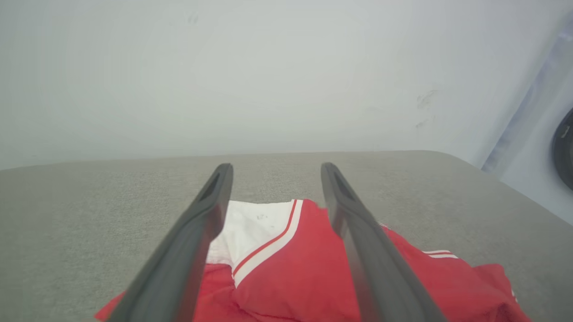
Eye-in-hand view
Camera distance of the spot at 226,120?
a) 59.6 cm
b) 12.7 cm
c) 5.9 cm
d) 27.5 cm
a
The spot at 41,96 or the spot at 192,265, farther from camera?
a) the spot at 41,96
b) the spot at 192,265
a
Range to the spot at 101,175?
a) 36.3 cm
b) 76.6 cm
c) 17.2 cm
a
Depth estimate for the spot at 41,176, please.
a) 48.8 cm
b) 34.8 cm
b
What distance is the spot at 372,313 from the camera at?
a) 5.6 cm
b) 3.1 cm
a
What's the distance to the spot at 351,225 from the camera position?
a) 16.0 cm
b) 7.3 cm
b
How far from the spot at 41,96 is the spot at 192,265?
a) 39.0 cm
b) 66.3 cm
b
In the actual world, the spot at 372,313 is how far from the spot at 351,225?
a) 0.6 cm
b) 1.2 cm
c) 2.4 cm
c
